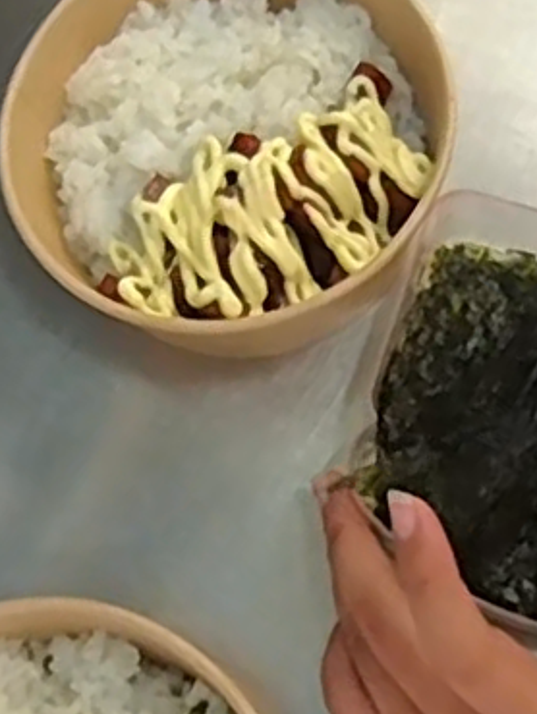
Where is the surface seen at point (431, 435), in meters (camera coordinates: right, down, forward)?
(0.052, 0.025, 0.343)

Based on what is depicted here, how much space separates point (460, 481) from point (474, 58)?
178mm

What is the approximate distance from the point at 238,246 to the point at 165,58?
8.4cm

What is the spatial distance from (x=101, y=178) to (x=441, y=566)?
174 millimetres

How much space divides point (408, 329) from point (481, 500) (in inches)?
2.81

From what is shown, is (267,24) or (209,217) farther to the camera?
(267,24)

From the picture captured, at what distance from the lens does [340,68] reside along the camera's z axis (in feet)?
1.168

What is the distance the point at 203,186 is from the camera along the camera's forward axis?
0.329 m

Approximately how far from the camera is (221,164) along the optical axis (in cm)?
33.0

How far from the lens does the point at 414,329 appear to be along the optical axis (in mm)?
363

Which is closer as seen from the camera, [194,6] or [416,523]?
[416,523]

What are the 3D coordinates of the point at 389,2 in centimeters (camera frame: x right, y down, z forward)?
(4.0, -11.8, 35.0)

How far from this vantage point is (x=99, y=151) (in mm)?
360

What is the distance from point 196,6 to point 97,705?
23.0 cm

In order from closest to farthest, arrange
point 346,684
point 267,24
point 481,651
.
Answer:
point 481,651 < point 346,684 < point 267,24

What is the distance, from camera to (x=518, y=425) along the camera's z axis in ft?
1.063

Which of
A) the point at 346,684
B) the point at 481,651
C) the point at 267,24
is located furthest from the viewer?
the point at 267,24

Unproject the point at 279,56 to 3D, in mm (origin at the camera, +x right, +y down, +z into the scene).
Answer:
(4, -100, 353)

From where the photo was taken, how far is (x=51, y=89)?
0.362 metres

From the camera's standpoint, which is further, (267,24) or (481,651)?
(267,24)

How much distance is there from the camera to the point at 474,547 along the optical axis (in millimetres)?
313

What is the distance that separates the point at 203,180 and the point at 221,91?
45mm

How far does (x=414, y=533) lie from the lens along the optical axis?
27.2cm
